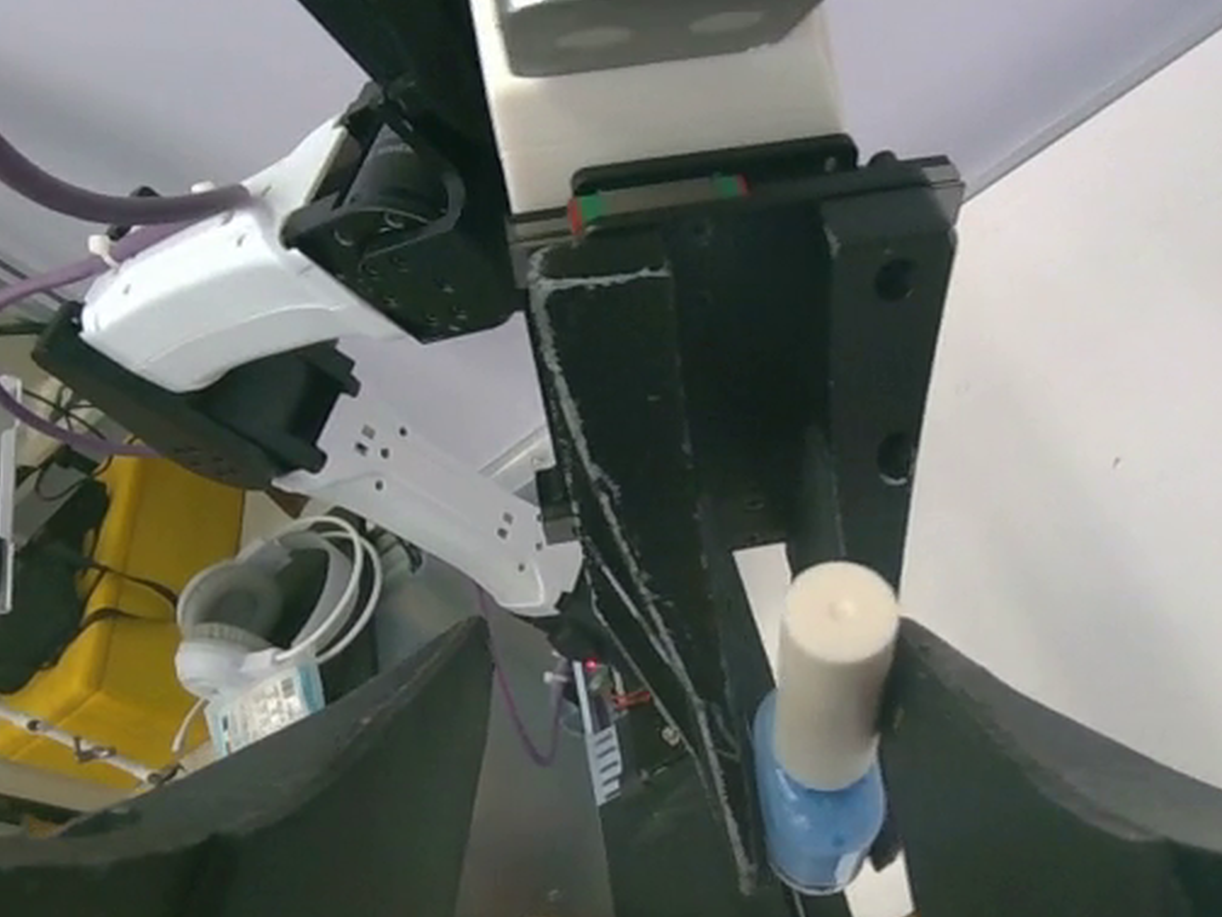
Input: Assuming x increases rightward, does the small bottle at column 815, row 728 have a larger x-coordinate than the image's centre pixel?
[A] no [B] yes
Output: B
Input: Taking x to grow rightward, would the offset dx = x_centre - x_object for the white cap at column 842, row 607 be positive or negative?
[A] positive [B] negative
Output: B
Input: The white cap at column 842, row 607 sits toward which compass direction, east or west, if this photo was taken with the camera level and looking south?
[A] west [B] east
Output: A
